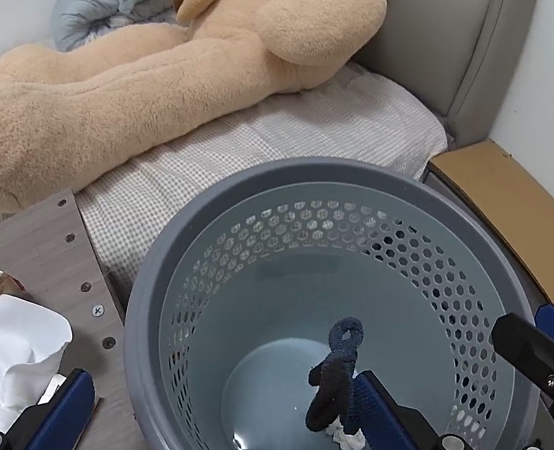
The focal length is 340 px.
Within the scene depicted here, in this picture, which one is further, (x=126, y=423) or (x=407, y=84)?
(x=407, y=84)

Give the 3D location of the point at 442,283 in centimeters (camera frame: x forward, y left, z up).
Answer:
(26.4, -14.7, -4.4)

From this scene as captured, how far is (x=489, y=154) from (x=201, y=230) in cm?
80.0

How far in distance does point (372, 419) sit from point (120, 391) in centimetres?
13.4

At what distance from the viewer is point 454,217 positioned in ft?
0.781

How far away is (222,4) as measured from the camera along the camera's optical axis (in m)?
0.554

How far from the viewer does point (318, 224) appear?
0.292 metres

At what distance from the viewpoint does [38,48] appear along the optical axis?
1.498ft

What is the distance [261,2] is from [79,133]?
1.344ft

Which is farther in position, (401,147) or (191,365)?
(401,147)

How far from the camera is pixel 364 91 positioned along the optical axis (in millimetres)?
686

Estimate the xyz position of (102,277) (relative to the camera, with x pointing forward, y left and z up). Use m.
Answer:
(0.199, 0.116, -0.032)

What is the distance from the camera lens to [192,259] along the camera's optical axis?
8.47 inches

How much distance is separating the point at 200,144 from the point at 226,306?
290 millimetres

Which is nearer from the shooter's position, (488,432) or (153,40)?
(488,432)

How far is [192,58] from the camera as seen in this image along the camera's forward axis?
454 millimetres

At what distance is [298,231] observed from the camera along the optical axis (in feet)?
0.958

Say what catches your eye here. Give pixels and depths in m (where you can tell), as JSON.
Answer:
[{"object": "white tissue", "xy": [16, 346], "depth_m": 0.130}, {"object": "crumpled paper ball", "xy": [350, 442], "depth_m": 0.308}, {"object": "dark hair tie", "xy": [334, 374]}, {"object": "large teddy bear", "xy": [168, 75], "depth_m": 0.420}, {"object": "grey perforated basket", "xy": [331, 178], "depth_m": 0.262}, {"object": "wooden table", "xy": [49, 243], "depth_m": 0.212}]
